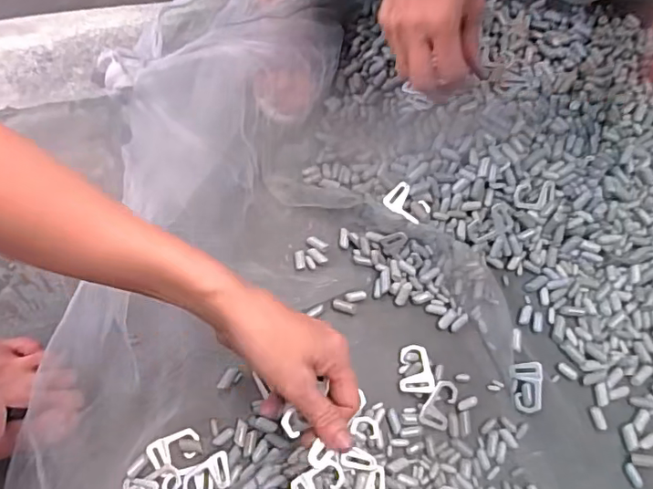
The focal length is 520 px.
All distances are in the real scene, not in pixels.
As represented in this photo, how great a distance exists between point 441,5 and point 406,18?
0.03 metres

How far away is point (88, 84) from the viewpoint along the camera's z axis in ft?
1.87

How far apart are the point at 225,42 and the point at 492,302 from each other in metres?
0.34

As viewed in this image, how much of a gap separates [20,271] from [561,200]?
524 millimetres

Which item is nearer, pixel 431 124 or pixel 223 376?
pixel 223 376

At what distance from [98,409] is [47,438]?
0.134 ft

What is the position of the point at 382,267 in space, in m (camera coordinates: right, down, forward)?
(0.054, 0.022, 0.500)

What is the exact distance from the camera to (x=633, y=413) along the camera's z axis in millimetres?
454

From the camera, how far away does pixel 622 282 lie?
1.620ft

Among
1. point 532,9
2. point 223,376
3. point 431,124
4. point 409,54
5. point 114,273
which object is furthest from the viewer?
point 532,9

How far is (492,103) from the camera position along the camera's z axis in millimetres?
513

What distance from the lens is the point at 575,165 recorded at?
505mm

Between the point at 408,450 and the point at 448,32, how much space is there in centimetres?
34.4

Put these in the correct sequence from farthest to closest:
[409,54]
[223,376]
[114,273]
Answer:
[223,376] > [409,54] > [114,273]

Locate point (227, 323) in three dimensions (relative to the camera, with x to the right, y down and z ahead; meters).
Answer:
(-0.062, 0.050, 0.326)

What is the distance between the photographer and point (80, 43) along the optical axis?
58.2 centimetres

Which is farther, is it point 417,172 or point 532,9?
point 532,9

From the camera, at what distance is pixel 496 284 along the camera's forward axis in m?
0.49

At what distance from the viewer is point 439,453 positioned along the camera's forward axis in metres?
0.45

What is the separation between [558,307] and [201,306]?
13.41 inches

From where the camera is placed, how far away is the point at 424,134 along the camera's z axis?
51.8 cm

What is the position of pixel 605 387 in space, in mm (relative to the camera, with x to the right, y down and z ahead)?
(248, 127, 460)

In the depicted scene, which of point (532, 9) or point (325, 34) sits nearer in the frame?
point (325, 34)
